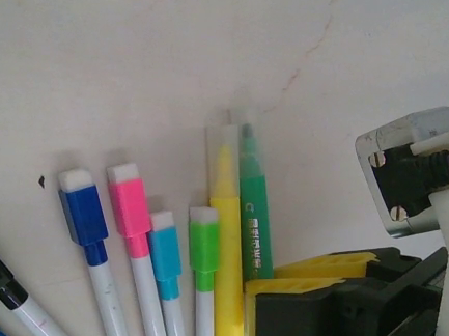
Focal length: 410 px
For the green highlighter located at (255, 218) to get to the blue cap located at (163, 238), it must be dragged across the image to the left.
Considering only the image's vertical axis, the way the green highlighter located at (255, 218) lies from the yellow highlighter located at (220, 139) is down.
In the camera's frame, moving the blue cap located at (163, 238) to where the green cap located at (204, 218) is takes 1.9 cm right, 0.9 cm up and 1.2 cm forward.
